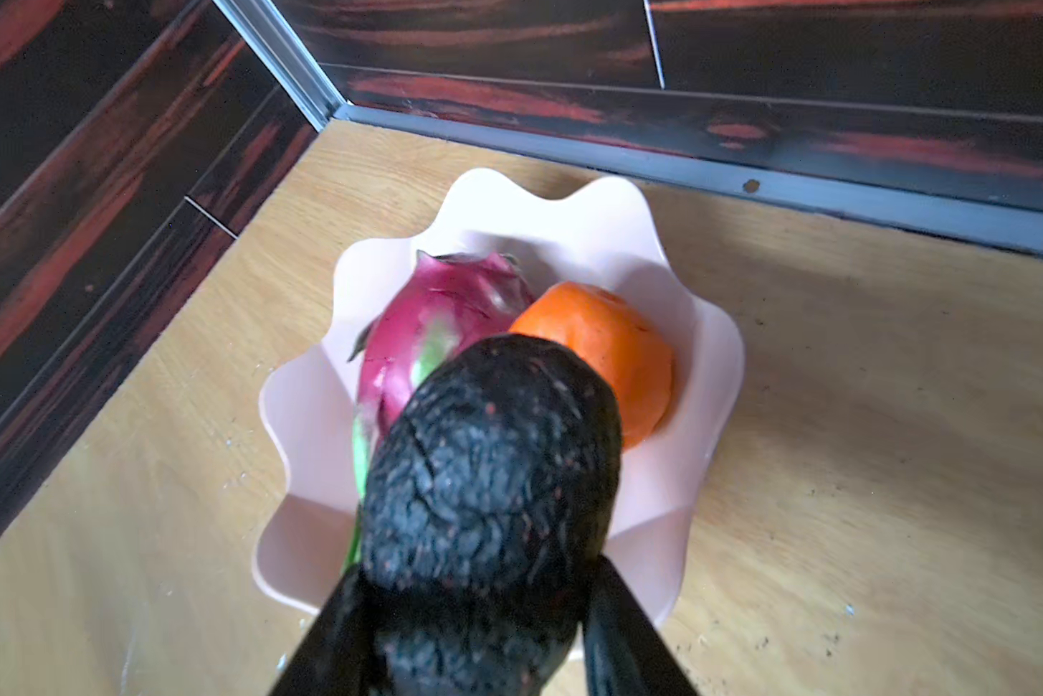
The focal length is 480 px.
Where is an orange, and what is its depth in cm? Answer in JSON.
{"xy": [606, 346], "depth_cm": 18.1}
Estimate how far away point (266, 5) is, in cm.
52.2
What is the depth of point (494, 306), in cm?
23.3
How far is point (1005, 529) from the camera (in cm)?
17.5
